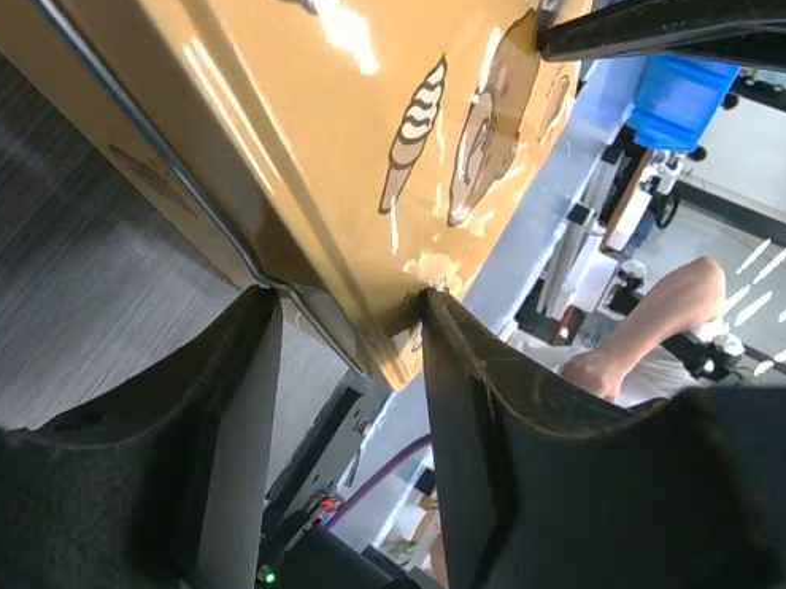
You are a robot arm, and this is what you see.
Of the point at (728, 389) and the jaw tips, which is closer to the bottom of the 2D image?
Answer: the point at (728, 389)
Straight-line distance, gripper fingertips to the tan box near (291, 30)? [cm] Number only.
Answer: 9.3
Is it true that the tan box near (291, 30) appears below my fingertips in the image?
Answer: no
